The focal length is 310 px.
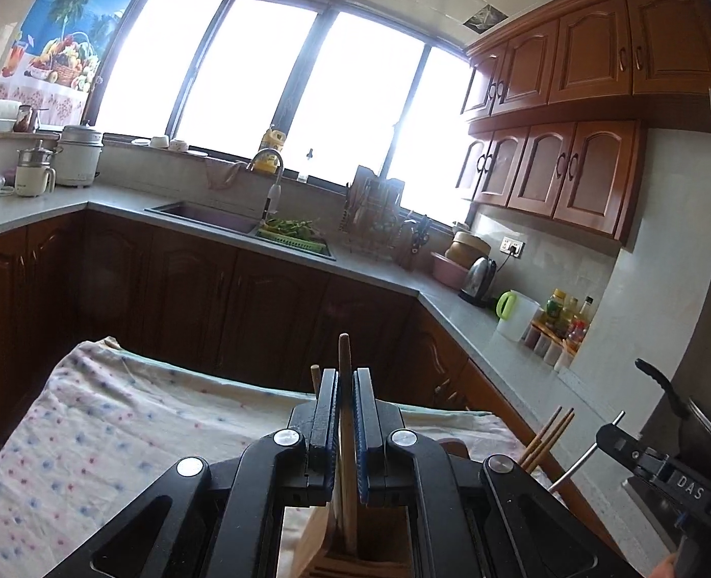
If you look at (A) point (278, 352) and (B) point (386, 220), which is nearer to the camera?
(A) point (278, 352)

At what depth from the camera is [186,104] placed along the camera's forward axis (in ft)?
4.79

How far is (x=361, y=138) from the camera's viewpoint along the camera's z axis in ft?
5.61

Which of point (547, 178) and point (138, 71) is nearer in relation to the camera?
point (547, 178)

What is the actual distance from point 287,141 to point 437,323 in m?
1.30

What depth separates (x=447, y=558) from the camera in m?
0.04

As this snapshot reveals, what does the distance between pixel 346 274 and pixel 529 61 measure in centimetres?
127.8

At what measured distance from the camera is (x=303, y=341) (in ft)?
4.07

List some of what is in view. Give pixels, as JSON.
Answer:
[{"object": "pan handle", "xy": [665, 383]}, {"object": "flowered cloth", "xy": [77, 453]}, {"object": "wooden utensil holder", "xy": [353, 573]}, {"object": "wooden utensil handle", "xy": [345, 356]}]

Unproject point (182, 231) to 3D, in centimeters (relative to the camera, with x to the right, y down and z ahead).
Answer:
(-62.3, -21.4, 100.8)

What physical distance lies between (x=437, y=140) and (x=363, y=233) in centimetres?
86.4

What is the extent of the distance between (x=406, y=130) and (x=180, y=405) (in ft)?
6.14

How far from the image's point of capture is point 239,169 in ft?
4.79

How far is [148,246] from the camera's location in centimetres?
99.8

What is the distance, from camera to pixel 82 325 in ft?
3.35

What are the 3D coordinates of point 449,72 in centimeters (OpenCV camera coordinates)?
(62.8, -142.3, 164.5)

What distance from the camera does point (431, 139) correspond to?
1.78m

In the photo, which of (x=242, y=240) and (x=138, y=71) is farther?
(x=138, y=71)
